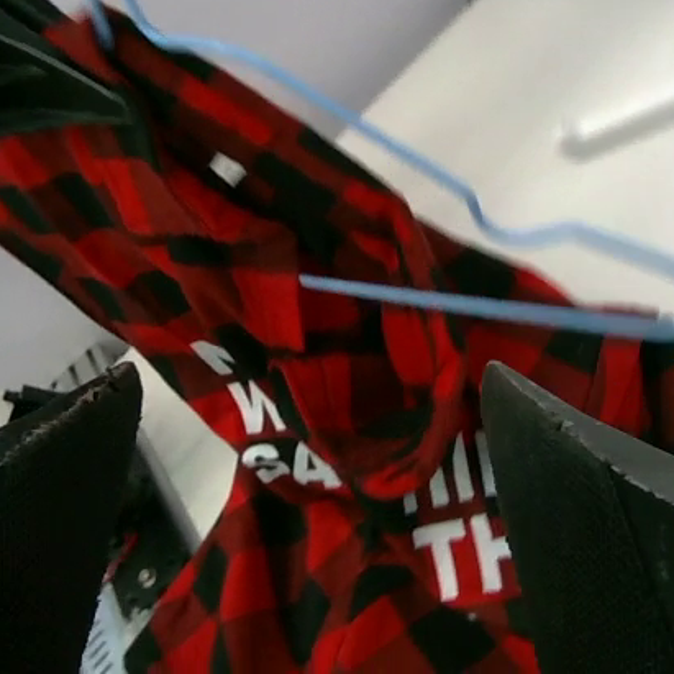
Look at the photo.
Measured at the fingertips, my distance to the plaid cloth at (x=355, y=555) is 12.4 in.
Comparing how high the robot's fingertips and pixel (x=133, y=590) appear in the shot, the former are higher.
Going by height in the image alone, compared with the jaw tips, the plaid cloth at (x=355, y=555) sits lower.
